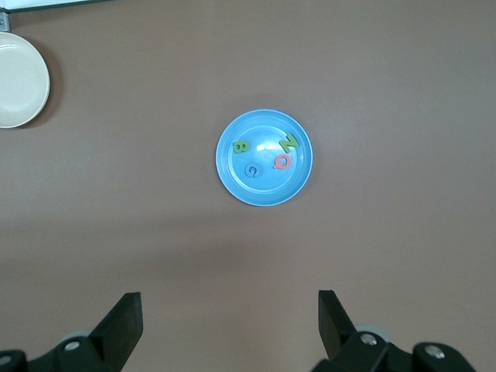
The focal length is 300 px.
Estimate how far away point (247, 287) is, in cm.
65.6
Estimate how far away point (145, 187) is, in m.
0.657
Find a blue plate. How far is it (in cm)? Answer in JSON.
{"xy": [264, 156], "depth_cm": 63.5}
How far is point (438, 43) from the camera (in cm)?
60.3
